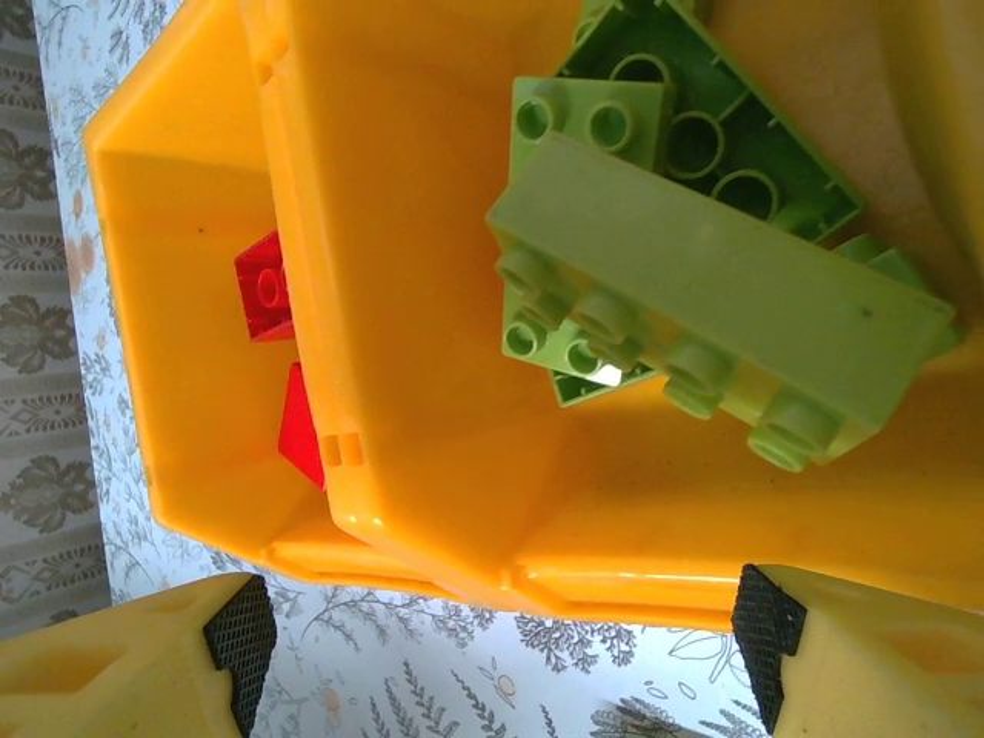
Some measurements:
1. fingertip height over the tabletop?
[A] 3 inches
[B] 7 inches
A
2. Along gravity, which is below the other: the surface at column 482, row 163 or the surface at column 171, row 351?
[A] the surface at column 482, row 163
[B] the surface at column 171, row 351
A
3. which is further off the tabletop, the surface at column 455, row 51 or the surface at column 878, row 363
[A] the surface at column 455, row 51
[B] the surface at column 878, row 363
B
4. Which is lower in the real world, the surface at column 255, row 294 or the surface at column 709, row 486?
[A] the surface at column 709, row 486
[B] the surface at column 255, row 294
A
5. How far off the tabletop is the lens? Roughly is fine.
6 inches
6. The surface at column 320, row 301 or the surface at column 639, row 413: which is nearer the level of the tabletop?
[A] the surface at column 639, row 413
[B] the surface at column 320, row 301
A
